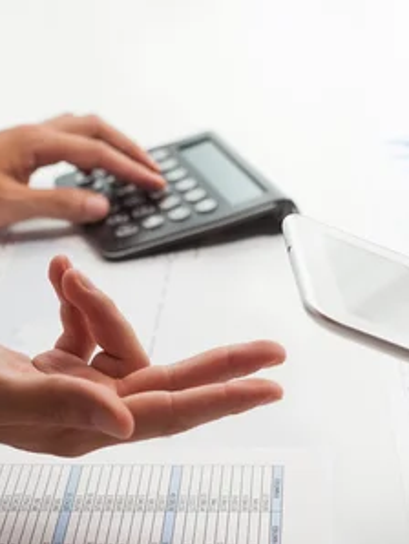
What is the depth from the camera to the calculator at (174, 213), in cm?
93.7
